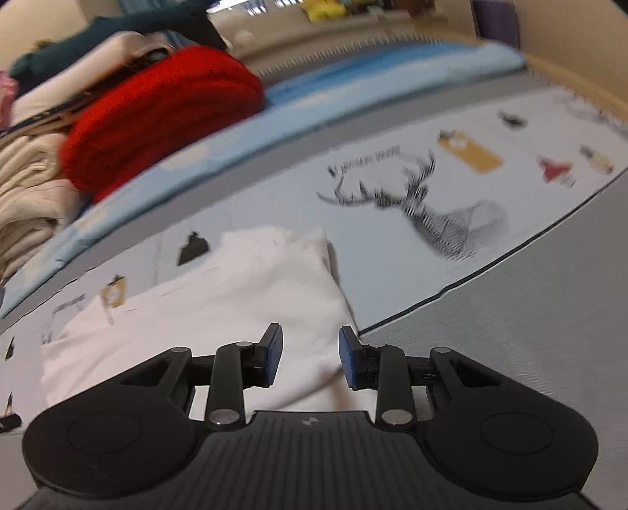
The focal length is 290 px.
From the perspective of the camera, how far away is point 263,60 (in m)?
0.996

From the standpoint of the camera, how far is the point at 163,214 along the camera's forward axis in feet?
1.729

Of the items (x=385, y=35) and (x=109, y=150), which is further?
(x=385, y=35)

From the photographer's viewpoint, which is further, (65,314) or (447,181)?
(65,314)

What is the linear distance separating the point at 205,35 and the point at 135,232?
2.094 ft

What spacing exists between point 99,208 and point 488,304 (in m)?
0.832

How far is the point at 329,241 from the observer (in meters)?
0.355

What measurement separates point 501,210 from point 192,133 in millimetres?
707

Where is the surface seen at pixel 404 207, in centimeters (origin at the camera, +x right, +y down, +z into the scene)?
(11.8, -7.0, 35.6)

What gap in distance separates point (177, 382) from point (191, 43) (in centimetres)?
98.5

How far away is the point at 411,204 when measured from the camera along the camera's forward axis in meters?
0.356

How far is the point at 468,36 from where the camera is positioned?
2.524 ft

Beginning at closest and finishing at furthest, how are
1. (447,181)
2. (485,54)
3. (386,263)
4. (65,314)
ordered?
(386,263) < (447,181) < (65,314) < (485,54)

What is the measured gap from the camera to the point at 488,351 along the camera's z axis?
0.217 meters

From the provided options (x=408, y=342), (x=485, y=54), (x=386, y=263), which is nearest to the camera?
(x=408, y=342)

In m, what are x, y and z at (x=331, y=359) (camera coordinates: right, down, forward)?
(0.018, 0.085, 0.250)

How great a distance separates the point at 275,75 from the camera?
960 mm

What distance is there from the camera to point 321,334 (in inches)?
10.19

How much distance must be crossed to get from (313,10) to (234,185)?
1034 millimetres

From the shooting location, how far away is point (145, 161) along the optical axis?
26.05 inches

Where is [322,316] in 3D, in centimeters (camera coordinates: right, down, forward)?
(1.0, 4.8, 26.3)

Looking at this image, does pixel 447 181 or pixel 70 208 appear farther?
pixel 70 208

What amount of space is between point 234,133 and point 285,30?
773mm
